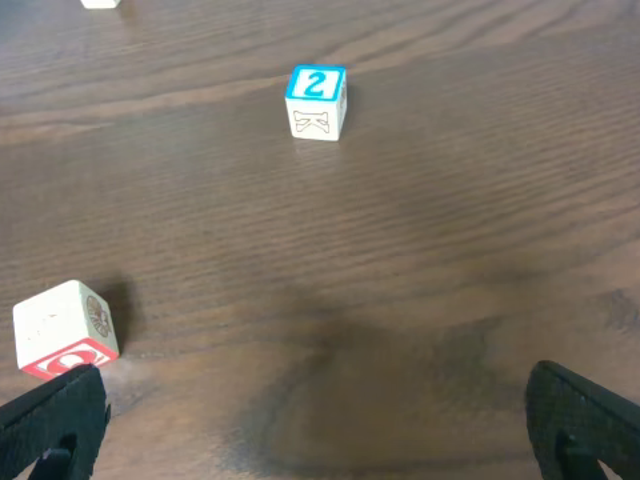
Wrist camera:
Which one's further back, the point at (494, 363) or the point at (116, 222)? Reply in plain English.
Of the point at (494, 363) and the point at (116, 222), the more remote from the camera is the point at (116, 222).
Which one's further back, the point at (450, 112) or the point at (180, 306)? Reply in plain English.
Of the point at (450, 112) and the point at (180, 306), the more remote from the camera is the point at (450, 112).
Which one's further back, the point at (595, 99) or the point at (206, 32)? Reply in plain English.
Of the point at (595, 99) and the point at (206, 32), the more remote from the camera is the point at (206, 32).
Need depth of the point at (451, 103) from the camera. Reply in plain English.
In this image, the depth of the point at (451, 103) is roughly 10 inches.
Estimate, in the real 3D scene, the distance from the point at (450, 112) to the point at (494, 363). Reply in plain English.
Measured in 3D, the distance from the point at (450, 112) to the point at (494, 363) is 6 inches.
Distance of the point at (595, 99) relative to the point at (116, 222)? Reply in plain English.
distance from the point at (116, 222) to the point at (595, 99) is roughly 11 inches
